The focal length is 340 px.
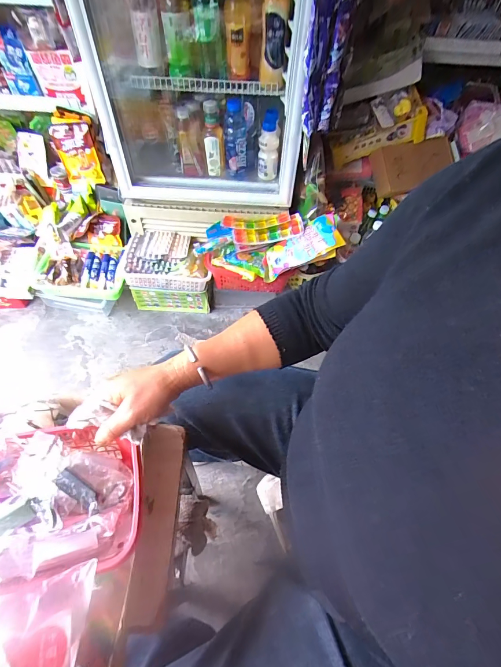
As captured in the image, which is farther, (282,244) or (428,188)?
(282,244)

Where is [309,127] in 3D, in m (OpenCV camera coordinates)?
(0.138, -0.486, 0.806)

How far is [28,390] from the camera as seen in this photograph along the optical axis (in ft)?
3.214

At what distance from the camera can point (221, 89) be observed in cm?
86.5

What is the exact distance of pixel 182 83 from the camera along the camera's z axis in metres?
0.830

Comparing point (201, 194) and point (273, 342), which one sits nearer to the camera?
point (273, 342)

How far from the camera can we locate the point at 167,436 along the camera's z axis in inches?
19.23

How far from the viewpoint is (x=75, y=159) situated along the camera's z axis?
1.008 m

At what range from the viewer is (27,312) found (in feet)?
3.680

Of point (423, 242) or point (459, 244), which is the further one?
point (423, 242)

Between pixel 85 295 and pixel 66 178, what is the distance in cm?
39.0

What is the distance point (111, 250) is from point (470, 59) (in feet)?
4.299

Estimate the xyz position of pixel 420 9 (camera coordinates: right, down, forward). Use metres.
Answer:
(0.519, -0.991, 1.045)

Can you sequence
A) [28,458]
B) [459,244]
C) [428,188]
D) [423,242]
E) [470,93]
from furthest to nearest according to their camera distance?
[470,93] > [28,458] > [428,188] > [423,242] > [459,244]

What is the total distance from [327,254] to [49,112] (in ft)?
3.025

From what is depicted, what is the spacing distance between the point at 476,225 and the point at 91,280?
40.95 inches

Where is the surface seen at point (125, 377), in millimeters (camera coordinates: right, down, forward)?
(-137, 49, 375)

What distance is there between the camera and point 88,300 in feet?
3.453

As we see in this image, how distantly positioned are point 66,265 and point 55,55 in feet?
1.800

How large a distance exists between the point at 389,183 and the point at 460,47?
1.536 feet

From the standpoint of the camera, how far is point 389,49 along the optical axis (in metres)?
1.008

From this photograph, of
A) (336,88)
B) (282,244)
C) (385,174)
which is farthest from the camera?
(385,174)

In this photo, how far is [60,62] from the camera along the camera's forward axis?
3.024ft
